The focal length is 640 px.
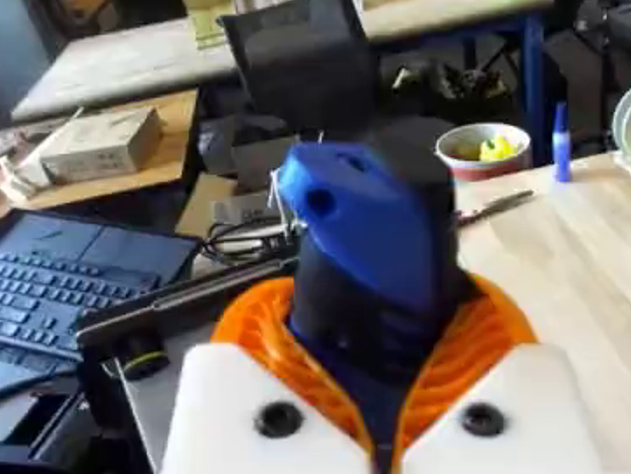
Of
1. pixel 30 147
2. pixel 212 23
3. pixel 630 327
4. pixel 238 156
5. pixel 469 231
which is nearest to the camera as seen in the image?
pixel 630 327

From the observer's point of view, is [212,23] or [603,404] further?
[212,23]

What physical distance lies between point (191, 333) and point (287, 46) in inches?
78.23

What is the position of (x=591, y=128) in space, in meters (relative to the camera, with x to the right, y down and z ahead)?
(1.258, -0.495, 2.817)

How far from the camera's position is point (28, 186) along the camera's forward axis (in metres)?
1.64

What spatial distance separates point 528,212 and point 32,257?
28.17 inches

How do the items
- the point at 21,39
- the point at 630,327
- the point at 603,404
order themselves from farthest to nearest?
1. the point at 21,39
2. the point at 630,327
3. the point at 603,404

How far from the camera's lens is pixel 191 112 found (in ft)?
6.24

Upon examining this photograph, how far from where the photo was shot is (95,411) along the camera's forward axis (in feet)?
1.17

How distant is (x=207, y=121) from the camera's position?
7.818 ft

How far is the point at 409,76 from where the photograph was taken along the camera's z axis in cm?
291.9

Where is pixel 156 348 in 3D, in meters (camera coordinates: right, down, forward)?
(-0.075, 0.053, 0.313)

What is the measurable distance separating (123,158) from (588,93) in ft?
8.16

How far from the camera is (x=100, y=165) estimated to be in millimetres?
1611

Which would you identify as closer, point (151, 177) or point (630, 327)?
point (630, 327)

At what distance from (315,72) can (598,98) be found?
5.489 feet

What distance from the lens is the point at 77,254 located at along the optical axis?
93.9 centimetres

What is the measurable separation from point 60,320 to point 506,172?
2.267ft

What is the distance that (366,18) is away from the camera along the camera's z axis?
2500 millimetres

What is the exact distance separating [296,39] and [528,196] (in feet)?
4.75

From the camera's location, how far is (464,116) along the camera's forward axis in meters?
2.95

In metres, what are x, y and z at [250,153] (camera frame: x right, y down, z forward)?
(-0.134, -0.177, 1.360)

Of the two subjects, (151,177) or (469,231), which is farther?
(151,177)
